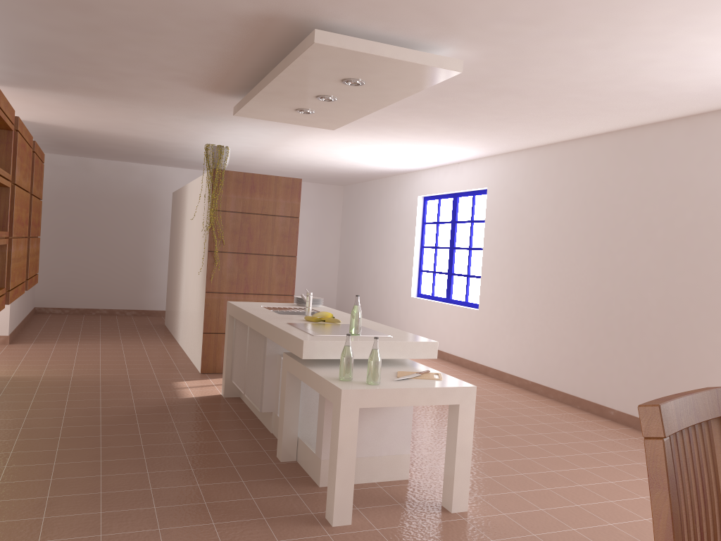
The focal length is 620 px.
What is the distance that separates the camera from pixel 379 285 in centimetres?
991

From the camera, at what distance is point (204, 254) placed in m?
6.26

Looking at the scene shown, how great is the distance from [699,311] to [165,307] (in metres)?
7.31

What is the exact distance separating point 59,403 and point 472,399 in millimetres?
3240

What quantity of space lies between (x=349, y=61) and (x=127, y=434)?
273cm

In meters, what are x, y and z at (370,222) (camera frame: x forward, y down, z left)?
(10.37, -0.80, -0.16)

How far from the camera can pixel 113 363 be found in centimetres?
629

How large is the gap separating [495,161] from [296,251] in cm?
255

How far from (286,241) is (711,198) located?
3.78 metres

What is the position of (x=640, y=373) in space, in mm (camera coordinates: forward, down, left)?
(5096, 842, -2284)

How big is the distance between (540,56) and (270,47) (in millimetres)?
1613

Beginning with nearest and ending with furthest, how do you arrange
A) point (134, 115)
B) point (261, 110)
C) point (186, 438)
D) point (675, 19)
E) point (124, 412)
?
point (675, 19), point (186, 438), point (124, 412), point (261, 110), point (134, 115)

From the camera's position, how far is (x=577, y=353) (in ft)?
18.9

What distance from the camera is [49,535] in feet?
8.69

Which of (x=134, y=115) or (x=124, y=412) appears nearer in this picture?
(x=124, y=412)

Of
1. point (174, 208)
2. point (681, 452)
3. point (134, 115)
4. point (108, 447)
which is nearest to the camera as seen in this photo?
point (681, 452)

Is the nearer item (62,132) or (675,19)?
(675,19)

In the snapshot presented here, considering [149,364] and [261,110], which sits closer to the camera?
[261,110]

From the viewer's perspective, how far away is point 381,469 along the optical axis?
353cm

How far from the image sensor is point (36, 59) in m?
4.44

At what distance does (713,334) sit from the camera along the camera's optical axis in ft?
14.8

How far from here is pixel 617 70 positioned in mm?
3800

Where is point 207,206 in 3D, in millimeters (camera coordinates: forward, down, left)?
(6259, -646, 1535)
